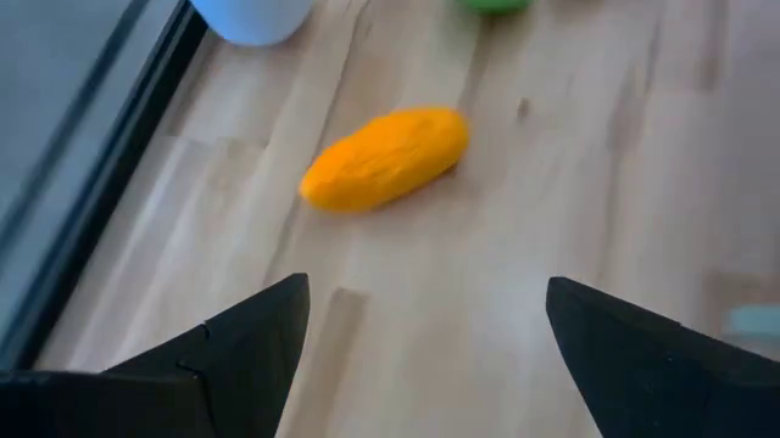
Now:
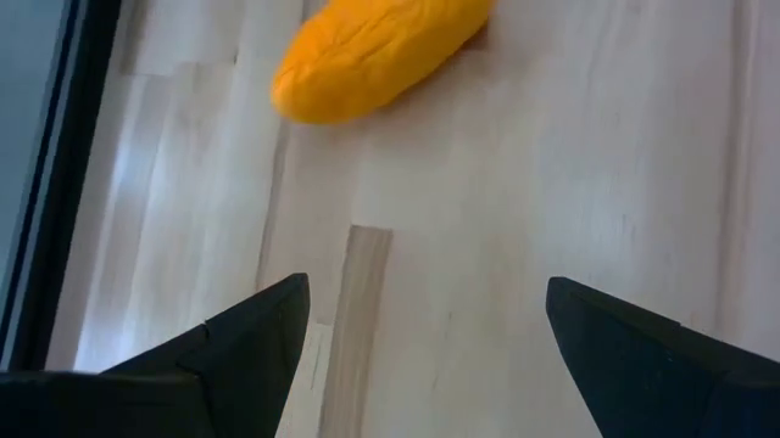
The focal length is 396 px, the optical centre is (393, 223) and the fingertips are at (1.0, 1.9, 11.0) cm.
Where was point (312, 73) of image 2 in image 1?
[336, 178]
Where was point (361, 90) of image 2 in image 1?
[365, 194]
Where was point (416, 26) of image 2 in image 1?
[411, 161]
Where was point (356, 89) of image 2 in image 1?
[362, 193]
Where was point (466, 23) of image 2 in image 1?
[443, 164]
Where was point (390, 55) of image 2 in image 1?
[390, 176]
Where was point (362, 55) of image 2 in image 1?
[372, 173]
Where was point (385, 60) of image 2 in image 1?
[387, 178]
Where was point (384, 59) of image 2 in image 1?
[386, 177]
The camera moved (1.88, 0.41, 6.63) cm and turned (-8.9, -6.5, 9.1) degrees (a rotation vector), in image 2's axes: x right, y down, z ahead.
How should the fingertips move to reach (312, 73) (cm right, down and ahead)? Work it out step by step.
In image 1: (336, 178)
Lens distortion: small
With the camera's turn undone = (336, 178) rotated by (8.9, 6.5, -9.1) degrees = (369, 121)
Disparity in x = 369 - 312 = 57 px
Pixels from centre = 369 - 393 = -24 px
Depth = (focal length · move right - pixels from centre · move ahead) / disparity = (396 · 1.88 - (-24) · 6.63) / 57 = (744.48 - (-159.12)) / 57 = 903.6 / 57 = 15.9 cm
Right of the camera = (x - centre x) · depth / focal length = (312 - 393) · 15.9 / 396 = -3.3 cm
Down from the camera = (y - centre y) · depth / focal length = (73 - 223) · 15.9 / 396 = -6.0 cm
From the fingertips = (right, down, depth) - fingertips = (-3.3, -6.0, 15.9) - (1.0, 1.9, 11.0) = (-4.3, -7.9, 4.9) cm
Between the fingers? no
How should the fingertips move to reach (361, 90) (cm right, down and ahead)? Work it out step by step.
In image 1: (365, 194)
Lens distortion: small
With the camera's turn undone = (365, 194) rotated by (8.9, 6.5, -9.1) degrees = (400, 133)
Disparity in y = 133 - 90 = 43 px
Pixels from centre = 133 - 223 = -90 px
Depth = (focal length · move down - pixels from centre · move ahead) / disparity = (396 · 0.41 - (-90) · 6.63) / 43 = (162.36 - (-596.7)) / 43 = 759.06 / 43 = 17.7 cm
Right of the camera = (x - centre x) · depth / focal length = (361 - 393) · 17.7 / 396 = -1.4 cm
Down from the camera = (y - centre y) · depth / focal length = (90 - 223) · 17.7 / 396 = -5.9 cm
From the fingertips = (right, down, depth) - fingertips = (-1.4, -5.9, 17.7) - (1.0, 1.9, 11.0) = (-2.4, -7.8, 6.7) cm
Between the fingers? no
